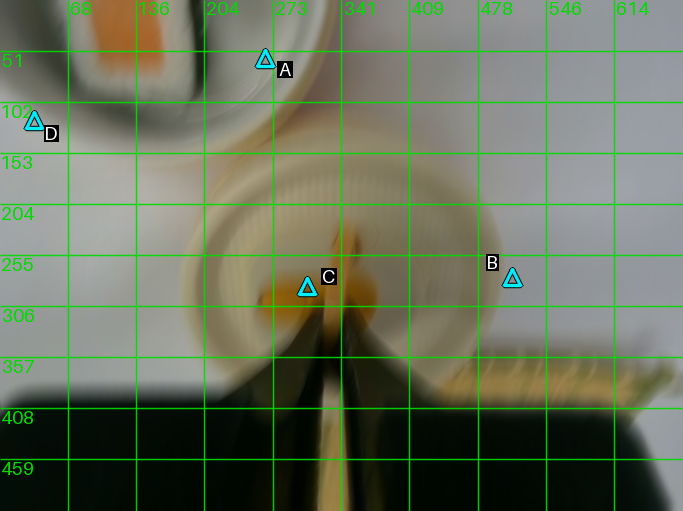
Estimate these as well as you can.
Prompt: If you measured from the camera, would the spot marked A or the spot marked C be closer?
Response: Of the two, the spot marked A and the spot marked C, the one nearest the camera is the spot marked C.

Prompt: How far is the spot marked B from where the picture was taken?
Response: The spot marked B is at a depth of 23.4 centimetres.

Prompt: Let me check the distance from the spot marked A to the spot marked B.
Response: The spot marked B lies at a distance from the spot marked A of about 17.0 centimetres.

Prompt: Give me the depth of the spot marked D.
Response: In camera coordinates, the spot marked D has a depth of 17.3 centimetres.

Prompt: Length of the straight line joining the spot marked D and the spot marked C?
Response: The spot marked D and the spot marked C are 13.8 centimetres apart.

